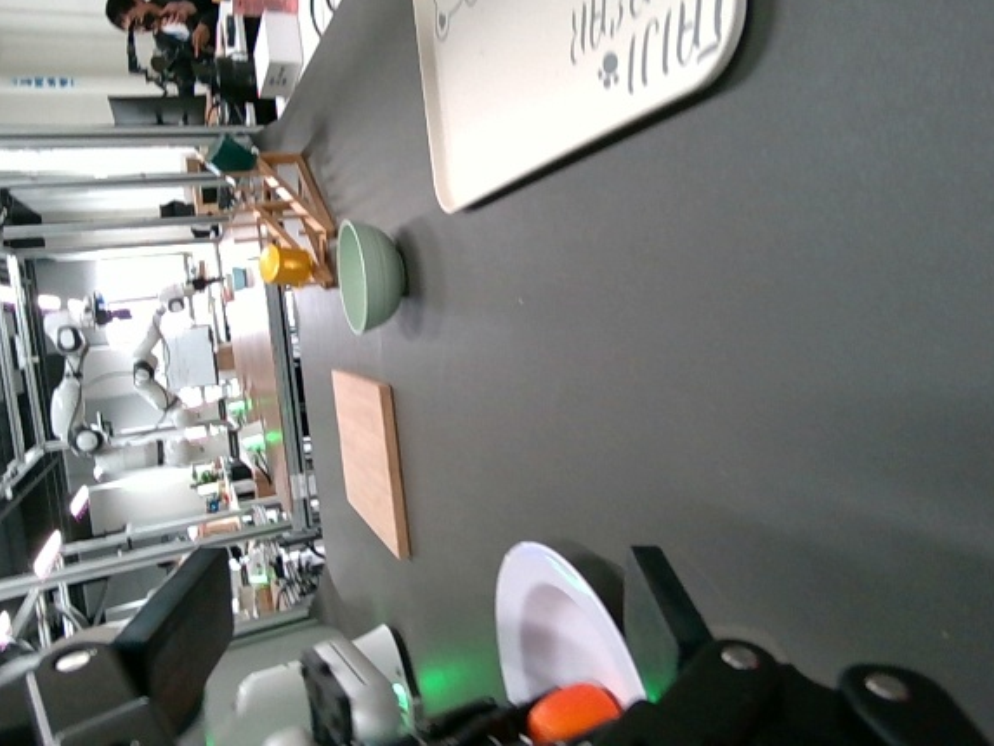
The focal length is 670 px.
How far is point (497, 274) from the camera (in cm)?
55.5
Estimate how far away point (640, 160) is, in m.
0.37
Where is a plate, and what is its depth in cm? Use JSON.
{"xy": [561, 637], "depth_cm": 50.3}
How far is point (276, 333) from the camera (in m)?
2.23
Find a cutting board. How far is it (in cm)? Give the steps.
Pixel: (363, 399)
Edges: (361, 377), (380, 539)
Apparent span = √((380 - 361)² + (539 - 377)²) = 163 px
Actual span ≈ 24.3 cm
Distance from the camera = focal length × actual span / apparent span = 670 × 24.3 / 163 = 99.9 cm
